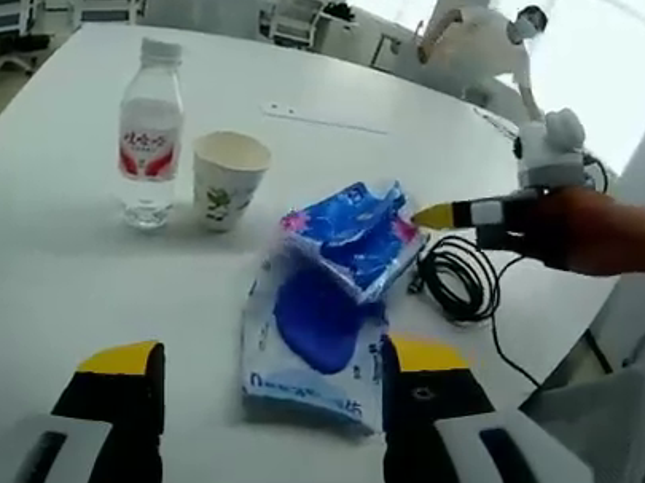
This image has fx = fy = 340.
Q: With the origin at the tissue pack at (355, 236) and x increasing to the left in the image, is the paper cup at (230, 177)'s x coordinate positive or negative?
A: Positive
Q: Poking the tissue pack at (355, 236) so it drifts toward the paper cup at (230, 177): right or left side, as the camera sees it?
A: Right
